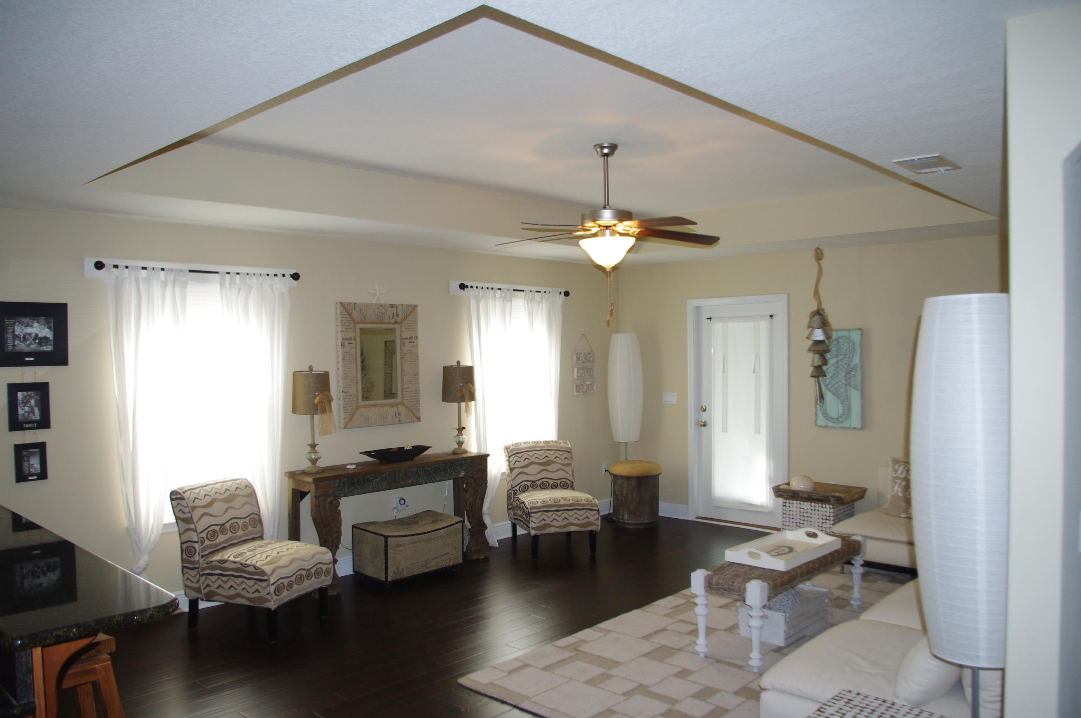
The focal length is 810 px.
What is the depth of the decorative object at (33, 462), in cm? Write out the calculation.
Edges: (30, 442), (30, 480)
Physical size ≈ 20.9 cm
Size in the image = 480 - 442 = 38 px
Distance = focal length · physical size / size in the image = 810 · 20.9 / 38 = 445.5 cm
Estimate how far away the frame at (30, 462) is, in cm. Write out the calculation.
Edges: (30, 443), (30, 480)
Physical size ≈ 20.8 cm
Size in the image = 480 - 443 = 37 px
Distance = focal length · physical size / size in the image = 810 · 20.8 / 37 = 455.4 cm
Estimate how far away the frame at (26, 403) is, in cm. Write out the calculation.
Edges: (28, 382), (28, 429)
Physical size ≈ 25.9 cm
Size in the image = 429 - 382 = 47 px
Distance = focal length · physical size / size in the image = 810 · 25.9 / 47 = 446.4 cm
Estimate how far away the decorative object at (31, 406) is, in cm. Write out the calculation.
Edges: (29, 382), (29, 429)
Physical size ≈ 25.9 cm
Size in the image = 429 - 382 = 47 px
Distance = focal length · physical size / size in the image = 810 · 25.9 / 47 = 446.4 cm
